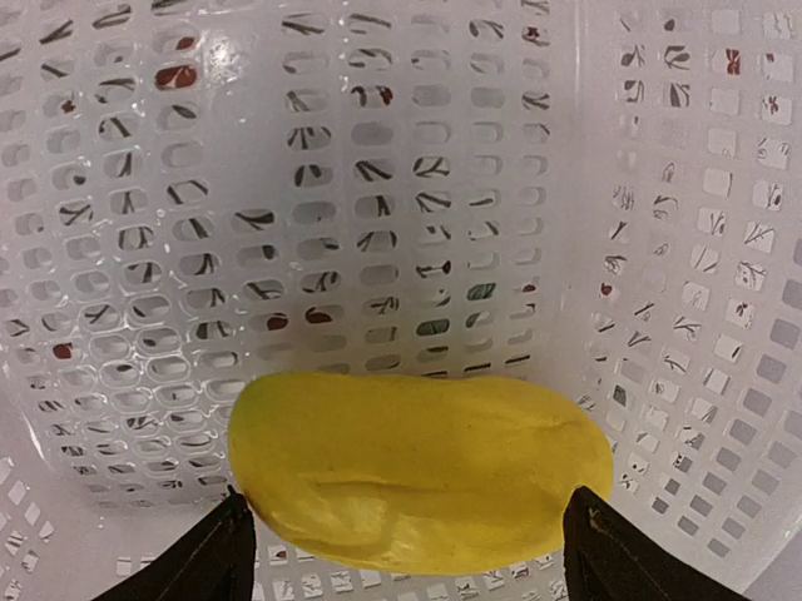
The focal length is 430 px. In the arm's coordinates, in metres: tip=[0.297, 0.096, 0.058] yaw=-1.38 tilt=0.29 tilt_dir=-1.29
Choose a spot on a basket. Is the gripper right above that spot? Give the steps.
Basket: at (541, 190)
Where the gripper would land: (408, 516)
Offset right in the picture ~ 0.061 m
Offset up in the picture ~ 0.065 m
Picture right, in the arm's axes = (cos(yaw), sin(yaw)) = (cos(-1.38), sin(-1.38)) = (0.190, -0.982)
Picture up, in the arm's axes = (-sin(yaw), cos(yaw)) = (0.982, 0.190)
Move = offset right * picture right + offset up * picture up = 0.061 * (0.190, -0.982) + 0.065 * (0.982, 0.190) = (0.075, -0.048) m
New position = tip + move = (0.297, 0.096) + (0.075, -0.048) = (0.372, 0.048) m
Length of the move = sqrt(0.075**2 + (-0.048)**2) = 0.089 m
Lined up (within 0.02 m)? 0.089 >= 0.02, so no
